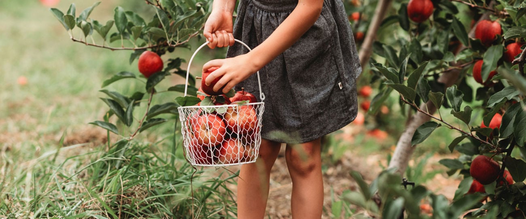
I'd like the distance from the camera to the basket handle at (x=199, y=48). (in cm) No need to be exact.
150 centimeters
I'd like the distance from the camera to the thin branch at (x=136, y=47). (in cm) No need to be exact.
191 centimeters
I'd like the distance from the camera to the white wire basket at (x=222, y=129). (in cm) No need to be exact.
146 centimeters
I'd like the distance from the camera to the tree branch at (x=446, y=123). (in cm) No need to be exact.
172 centimeters
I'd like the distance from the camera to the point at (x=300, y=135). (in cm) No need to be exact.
163 centimeters
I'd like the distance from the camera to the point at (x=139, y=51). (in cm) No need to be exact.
194 centimeters
